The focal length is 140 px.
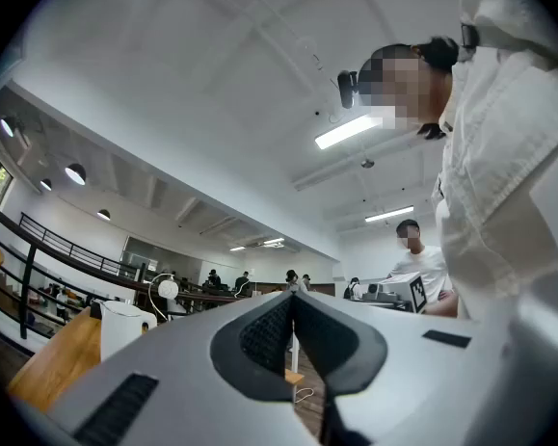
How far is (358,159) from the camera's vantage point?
2499mm

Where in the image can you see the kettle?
(122,327)

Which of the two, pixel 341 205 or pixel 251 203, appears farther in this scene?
pixel 341 205

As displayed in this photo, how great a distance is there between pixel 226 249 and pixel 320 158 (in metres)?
6.00

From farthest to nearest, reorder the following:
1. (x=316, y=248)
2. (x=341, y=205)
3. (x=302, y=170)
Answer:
(x=341, y=205)
(x=316, y=248)
(x=302, y=170)

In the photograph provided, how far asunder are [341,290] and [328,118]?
4703 millimetres

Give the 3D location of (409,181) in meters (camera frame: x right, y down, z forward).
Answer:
(3.168, -1.016, 2.728)

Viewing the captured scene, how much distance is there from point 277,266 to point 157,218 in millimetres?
5461

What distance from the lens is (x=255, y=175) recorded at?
2562 millimetres

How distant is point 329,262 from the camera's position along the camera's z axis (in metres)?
4.81

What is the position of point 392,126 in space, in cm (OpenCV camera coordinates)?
(200.0, -172.5, 186.6)

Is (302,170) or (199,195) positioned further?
(302,170)

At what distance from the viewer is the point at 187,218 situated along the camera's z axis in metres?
5.67

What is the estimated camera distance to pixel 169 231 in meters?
5.47

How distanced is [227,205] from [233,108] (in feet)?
5.79

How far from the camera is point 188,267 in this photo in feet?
19.46

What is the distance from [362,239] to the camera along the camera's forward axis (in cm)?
437.3

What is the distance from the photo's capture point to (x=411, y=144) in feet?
6.02
